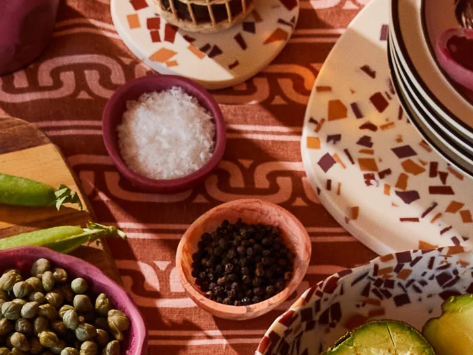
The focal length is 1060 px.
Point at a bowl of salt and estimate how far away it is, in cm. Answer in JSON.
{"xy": [164, 133], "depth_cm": 59.0}
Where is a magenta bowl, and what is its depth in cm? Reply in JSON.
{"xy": [156, 87], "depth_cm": 60.2}
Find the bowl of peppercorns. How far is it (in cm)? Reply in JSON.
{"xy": [243, 258], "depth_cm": 55.4}
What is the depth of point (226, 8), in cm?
59.8
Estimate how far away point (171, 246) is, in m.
0.587
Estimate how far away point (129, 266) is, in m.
0.583
